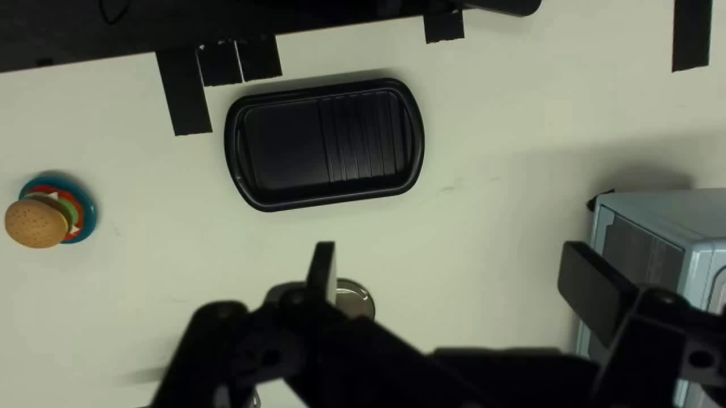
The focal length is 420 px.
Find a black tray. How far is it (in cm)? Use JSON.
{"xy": [324, 143], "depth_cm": 55.2}
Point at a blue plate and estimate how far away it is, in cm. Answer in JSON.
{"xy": [46, 180], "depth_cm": 55.0}
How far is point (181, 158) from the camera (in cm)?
55.9
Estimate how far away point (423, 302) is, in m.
0.649
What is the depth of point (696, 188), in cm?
61.2
